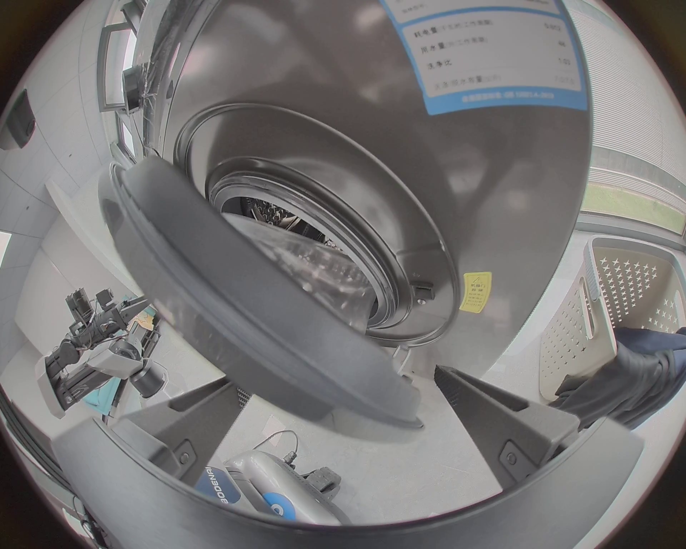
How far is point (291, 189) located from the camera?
135mm

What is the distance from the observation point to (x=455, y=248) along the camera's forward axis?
0.333ft

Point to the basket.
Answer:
[621,285]

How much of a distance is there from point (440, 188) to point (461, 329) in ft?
0.51

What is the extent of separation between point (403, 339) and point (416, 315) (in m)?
0.10

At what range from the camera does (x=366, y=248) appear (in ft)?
0.50

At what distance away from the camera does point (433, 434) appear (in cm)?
36.9

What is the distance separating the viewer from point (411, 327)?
235mm

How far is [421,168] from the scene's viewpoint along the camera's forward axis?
7.5 centimetres

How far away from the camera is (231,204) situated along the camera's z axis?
0.25 meters

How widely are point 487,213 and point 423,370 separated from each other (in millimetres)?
437

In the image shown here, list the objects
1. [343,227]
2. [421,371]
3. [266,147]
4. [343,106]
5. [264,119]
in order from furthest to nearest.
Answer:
1. [421,371]
2. [343,227]
3. [266,147]
4. [264,119]
5. [343,106]

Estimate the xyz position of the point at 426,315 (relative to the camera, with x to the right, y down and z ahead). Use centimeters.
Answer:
(8.9, 4.4, 18.9)

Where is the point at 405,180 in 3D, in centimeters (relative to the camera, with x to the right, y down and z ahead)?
(3.1, -4.7, 8.4)

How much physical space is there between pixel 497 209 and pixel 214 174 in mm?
243

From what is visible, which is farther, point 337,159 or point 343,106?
point 337,159

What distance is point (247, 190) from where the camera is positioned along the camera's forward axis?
0.16 meters

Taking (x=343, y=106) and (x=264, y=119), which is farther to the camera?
(x=264, y=119)
